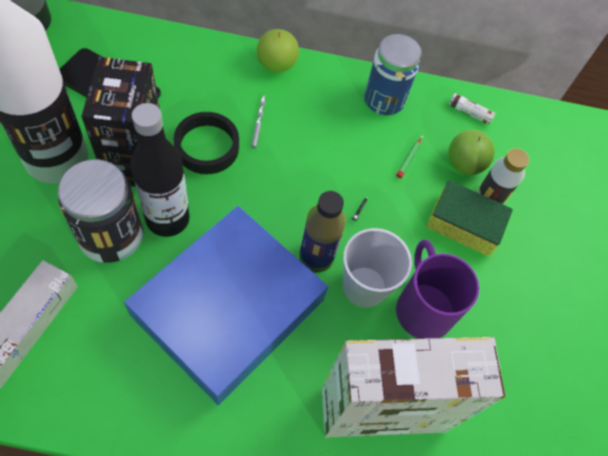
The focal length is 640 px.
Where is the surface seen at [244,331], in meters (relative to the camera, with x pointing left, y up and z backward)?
(0.071, -0.123, -0.765)

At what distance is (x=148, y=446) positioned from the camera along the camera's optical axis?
745 millimetres

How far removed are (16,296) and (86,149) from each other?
238mm

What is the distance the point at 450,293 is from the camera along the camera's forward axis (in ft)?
2.779

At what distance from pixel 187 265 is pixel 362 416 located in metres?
0.286

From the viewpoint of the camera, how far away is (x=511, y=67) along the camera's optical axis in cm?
134.2

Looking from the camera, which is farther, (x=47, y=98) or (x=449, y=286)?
(x=449, y=286)

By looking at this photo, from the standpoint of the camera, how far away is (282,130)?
96.4 centimetres

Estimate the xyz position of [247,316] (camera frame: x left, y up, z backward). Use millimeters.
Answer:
(68, -107, -774)

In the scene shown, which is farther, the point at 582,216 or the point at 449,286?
the point at 582,216

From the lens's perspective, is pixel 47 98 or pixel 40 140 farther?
pixel 40 140

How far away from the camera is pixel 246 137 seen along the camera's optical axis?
95.3cm

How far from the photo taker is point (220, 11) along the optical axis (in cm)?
135.0

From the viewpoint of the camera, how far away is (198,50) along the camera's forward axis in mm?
1019

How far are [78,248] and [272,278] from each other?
265mm

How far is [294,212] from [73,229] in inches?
11.64

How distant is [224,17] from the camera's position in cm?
136.3
